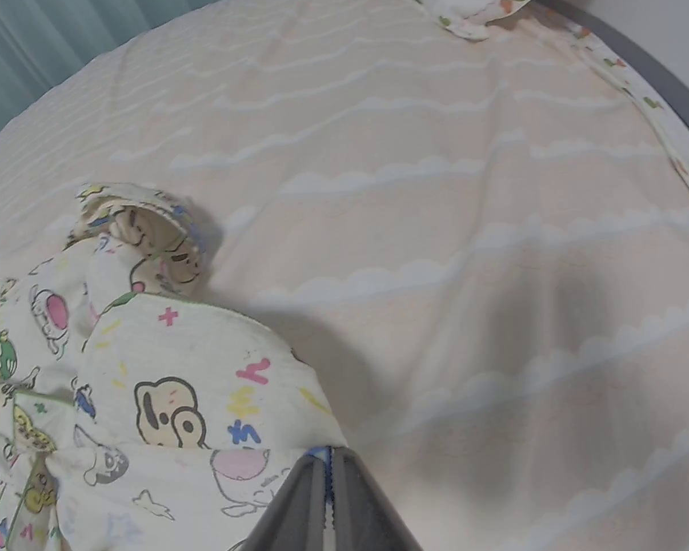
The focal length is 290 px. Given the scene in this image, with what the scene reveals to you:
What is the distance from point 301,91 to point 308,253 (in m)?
0.197

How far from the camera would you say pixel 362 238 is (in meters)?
0.172

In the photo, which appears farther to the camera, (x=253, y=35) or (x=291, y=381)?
(x=253, y=35)

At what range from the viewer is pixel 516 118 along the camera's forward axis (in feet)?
0.710

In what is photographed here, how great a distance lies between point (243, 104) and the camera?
10.72 inches

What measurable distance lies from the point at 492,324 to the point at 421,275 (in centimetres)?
4.4

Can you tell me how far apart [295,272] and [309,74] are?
24.5cm

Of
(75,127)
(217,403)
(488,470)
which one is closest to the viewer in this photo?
(217,403)

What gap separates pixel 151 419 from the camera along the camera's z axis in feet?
0.288

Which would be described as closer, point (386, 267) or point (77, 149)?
point (386, 267)

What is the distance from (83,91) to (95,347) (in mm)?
823

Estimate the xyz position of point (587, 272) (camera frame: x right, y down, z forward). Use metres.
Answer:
(0.146, -0.004, 0.151)

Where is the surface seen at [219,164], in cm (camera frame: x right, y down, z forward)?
(-10.3, -9.4, 22.9)

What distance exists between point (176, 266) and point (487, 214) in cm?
19.3

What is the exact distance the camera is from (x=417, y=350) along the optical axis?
13.7cm

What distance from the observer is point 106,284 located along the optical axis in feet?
0.411

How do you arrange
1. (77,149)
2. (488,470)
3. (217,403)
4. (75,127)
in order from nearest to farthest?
(217,403)
(488,470)
(77,149)
(75,127)

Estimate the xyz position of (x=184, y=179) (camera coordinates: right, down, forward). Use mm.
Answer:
(-135, -85, 227)

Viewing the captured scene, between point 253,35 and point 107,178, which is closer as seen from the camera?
point 107,178

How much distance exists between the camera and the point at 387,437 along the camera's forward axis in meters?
0.119

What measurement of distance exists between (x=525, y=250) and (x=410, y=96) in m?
0.172

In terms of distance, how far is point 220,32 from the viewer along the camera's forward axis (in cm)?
43.7

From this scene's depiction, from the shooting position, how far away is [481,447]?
0.114m
